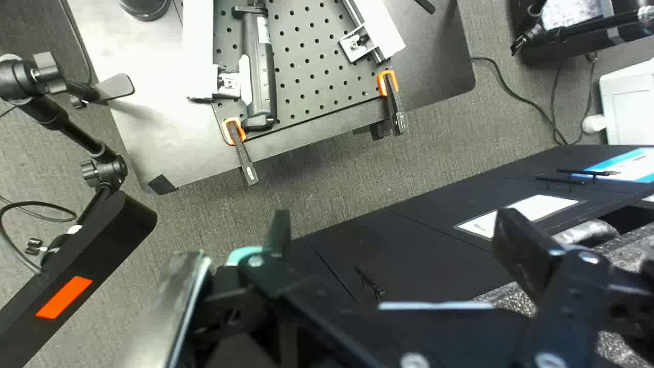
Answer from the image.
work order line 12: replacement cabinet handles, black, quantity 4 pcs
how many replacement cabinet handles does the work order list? 4 pcs
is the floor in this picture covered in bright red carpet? no, the floor is grey.
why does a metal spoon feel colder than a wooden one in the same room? metal conducts heat away from your hand faster than wood does.
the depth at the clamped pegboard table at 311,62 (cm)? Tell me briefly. The depth is 62.1 cm.
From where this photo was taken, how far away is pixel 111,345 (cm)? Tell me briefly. I'd estimate 130.9 cm.
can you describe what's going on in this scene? it's a view from above of a workspace with a grey floor, where a metal table holds a perforated board secured with clamps. dark cabinets with handles run along the right side, and a black jointed arm stands on the left. dark gripper parts fill the bottom of the view.
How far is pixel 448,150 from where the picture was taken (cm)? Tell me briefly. Approximately 158.4 cm.
